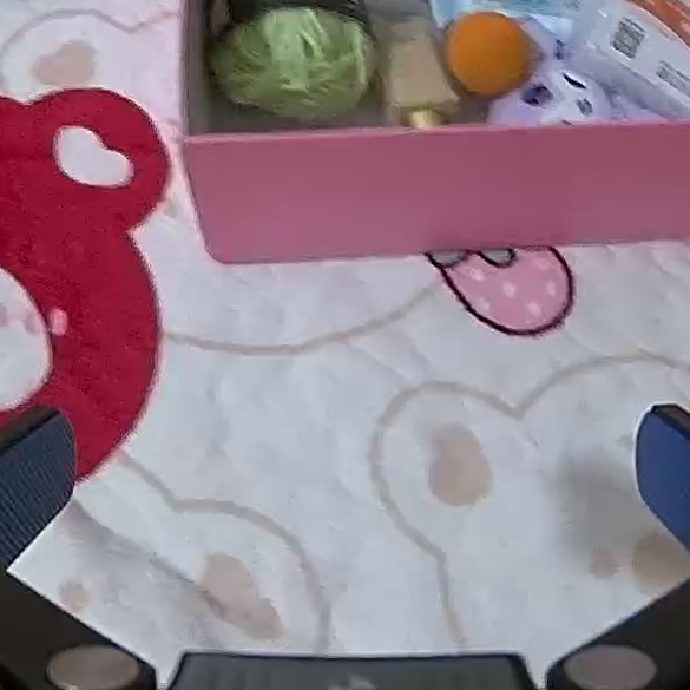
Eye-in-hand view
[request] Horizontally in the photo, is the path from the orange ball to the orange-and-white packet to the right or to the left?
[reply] right
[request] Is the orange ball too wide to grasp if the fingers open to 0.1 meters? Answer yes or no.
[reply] no
